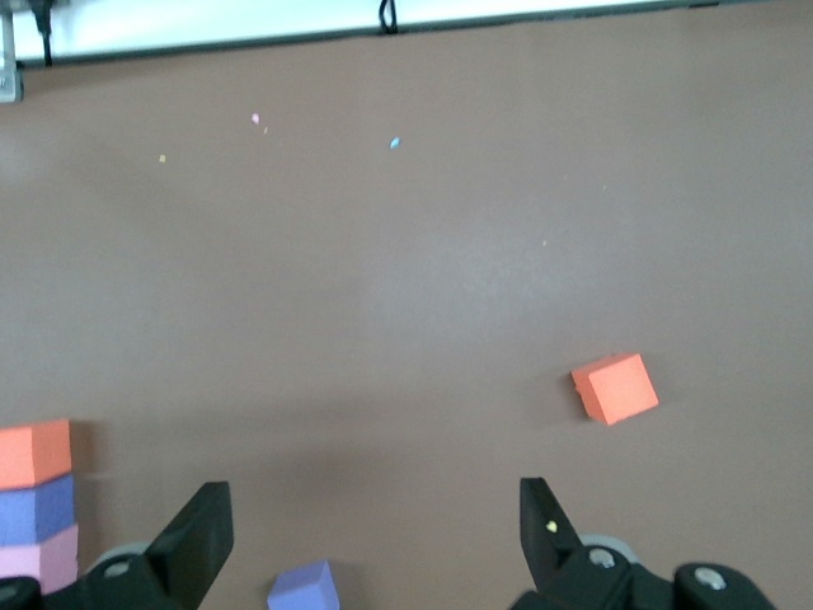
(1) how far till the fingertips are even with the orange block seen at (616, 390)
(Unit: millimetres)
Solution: 362 millimetres
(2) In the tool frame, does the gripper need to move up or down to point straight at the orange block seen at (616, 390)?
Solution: down
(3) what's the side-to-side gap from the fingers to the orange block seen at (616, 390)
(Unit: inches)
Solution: 9.5 inches to the right
